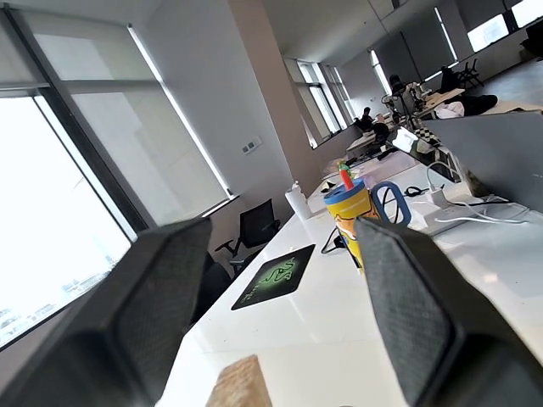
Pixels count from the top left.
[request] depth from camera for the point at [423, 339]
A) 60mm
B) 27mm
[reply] A)
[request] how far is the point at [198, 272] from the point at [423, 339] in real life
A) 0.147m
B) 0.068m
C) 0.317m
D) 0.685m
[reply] B)
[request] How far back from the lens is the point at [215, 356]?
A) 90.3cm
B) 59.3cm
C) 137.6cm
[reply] B)
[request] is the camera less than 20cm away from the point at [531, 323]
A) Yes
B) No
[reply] B)
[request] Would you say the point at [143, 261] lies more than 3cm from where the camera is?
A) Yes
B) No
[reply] A)
